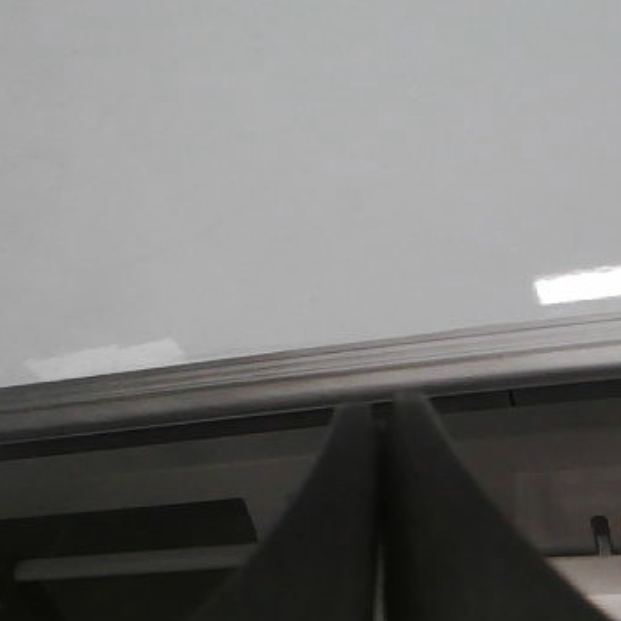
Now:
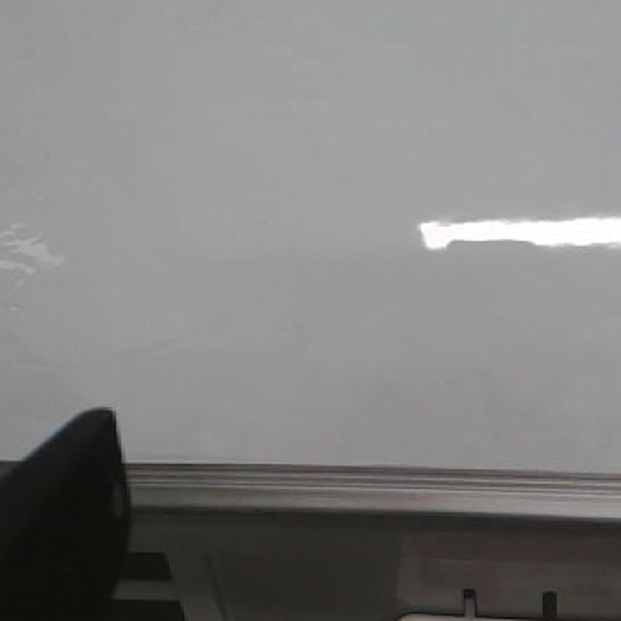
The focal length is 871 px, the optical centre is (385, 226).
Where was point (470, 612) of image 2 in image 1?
[604, 551]
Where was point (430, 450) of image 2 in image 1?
[516, 301]
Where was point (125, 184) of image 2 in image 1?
[152, 63]
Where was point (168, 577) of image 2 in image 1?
[253, 537]
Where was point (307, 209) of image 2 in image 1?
[345, 53]
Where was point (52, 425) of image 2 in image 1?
[98, 334]
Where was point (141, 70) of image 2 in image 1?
out of view
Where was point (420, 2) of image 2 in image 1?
out of view
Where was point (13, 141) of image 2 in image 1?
[37, 41]
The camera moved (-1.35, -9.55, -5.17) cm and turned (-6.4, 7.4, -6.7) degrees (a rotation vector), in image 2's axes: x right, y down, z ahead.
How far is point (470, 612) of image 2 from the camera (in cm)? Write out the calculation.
Match in image 1: (604, 551)
Lens distortion: small
With the camera's turn undone = (604, 551) rotated by (6.4, -7.4, 6.7) degrees = (451, 454)
Disparity in y = 454 - 612 = -158 px
Pixels from centre = 454 - 226 = 228 px
Depth = (focal length × move down - pixels from centre × move ahead) / disparity = (871 × (-9.55) - 228 × (-5.17)) / (-158) = (-8318.05 - (-1178.76)) / (-158) = -7139.29 / (-158) = 45.2 cm
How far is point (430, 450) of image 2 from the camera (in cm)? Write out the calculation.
Match in image 1: (516, 301)
Lens distortion: small
With the camera's turn undone = (516, 301) rotated by (6.4, -7.4, 6.7) degrees = (399, 211)
Disparity in y = 211 - 450 = -239 px
Pixels from centre = 211 - 226 = -15 px
Depth = (focal length × move down - pixels from centre × move ahead) / disparity = (871 × (-9.55) - (-15) × (-5.17)) / (-239) = (-8318.05 - 77.55) / (-239) = -8395.6 / (-239) = 35.1 cm
